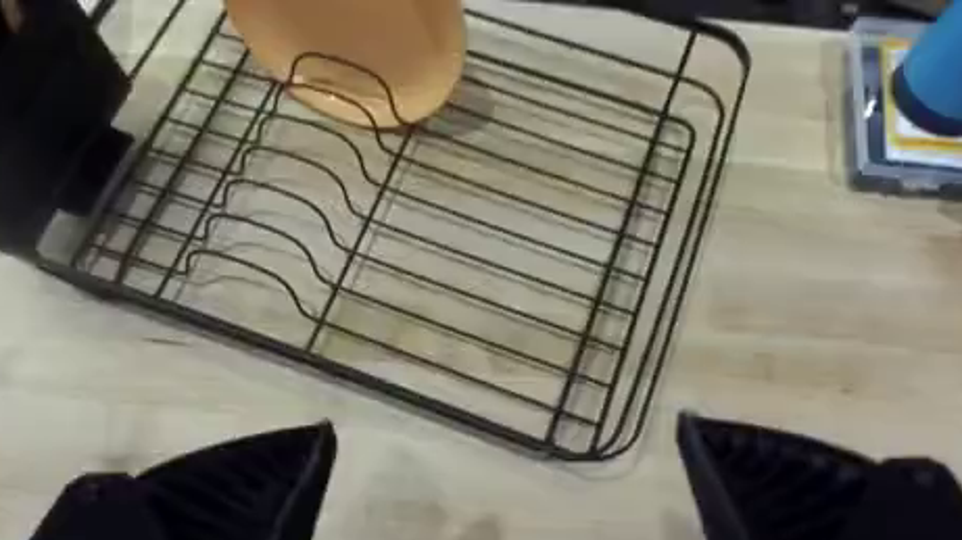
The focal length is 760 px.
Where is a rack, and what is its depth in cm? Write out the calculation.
Location: (447, 257)
Edge pixels: (174, 89), (693, 262)
Size in pixels = √((693 − 174)² + (262 − 89)²) = 547 px
Physical size ≈ 40.4 cm
Distance from the camera = focal length × physical size / size in pixels = 760 × 40.4 / 547 = 56.1 cm
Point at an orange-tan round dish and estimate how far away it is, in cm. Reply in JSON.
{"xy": [364, 53], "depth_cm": 53.2}
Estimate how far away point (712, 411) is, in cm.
50.6
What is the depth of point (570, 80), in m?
0.588
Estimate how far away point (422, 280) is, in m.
0.529
